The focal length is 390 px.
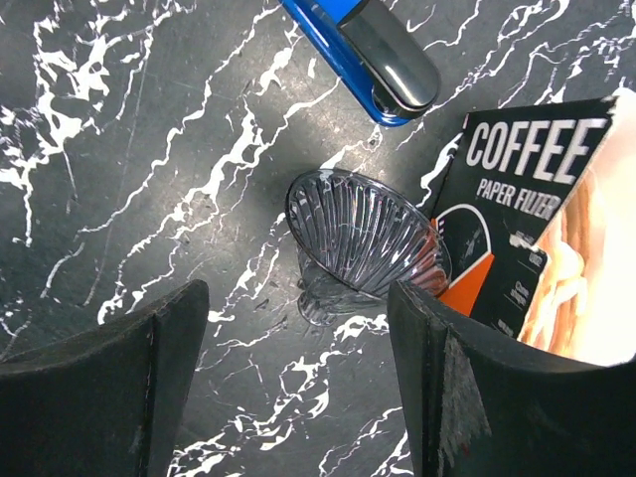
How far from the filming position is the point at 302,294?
0.949 feet

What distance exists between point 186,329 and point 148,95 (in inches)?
7.34

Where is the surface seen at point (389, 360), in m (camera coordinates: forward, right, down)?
(0.318, 0.057, 0.096)

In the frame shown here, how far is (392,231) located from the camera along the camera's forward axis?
28.3 centimetres

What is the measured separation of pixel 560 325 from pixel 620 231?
0.051 m

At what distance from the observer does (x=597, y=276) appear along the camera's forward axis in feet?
0.604

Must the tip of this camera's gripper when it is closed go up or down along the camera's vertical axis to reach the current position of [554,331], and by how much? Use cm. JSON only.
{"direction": "down", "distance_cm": 2.6}

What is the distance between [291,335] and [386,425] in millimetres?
122

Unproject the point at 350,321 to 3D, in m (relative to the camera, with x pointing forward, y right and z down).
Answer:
(0.305, 0.025, 0.062)

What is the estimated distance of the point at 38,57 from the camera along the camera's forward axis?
23.5 centimetres

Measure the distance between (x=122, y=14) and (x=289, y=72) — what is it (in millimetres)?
105

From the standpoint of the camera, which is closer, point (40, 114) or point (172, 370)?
point (172, 370)

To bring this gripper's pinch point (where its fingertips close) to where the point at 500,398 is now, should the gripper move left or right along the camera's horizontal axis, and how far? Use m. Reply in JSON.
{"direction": "right", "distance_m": 0.038}

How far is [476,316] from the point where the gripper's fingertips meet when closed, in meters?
0.107

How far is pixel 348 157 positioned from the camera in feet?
0.882

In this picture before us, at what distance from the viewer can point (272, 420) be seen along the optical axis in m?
0.326

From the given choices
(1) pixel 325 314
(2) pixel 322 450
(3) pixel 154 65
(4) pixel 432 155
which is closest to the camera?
(3) pixel 154 65

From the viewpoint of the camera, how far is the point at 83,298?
282 mm

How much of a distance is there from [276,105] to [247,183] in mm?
55

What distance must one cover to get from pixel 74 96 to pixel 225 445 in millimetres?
288

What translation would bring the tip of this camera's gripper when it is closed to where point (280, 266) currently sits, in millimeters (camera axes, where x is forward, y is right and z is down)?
(138, -20, 1)

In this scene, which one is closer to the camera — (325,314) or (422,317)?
(422,317)

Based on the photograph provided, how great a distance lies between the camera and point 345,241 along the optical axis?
283mm

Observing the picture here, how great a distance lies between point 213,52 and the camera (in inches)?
9.56

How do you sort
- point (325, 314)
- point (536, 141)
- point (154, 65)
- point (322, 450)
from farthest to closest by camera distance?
1. point (322, 450)
2. point (325, 314)
3. point (154, 65)
4. point (536, 141)

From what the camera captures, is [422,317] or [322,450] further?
[322,450]

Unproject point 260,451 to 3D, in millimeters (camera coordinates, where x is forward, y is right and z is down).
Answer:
(335, -50, 180)
